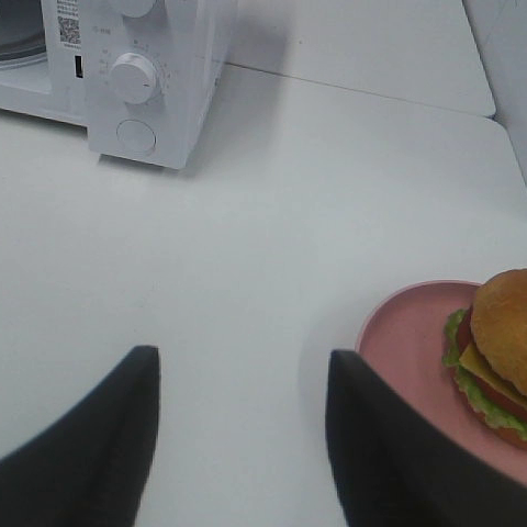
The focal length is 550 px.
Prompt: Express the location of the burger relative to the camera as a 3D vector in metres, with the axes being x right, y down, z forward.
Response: [0.181, 0.069, 0.365]

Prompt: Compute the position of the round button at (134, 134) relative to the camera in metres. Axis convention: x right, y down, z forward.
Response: [-0.103, -0.099, 0.497]

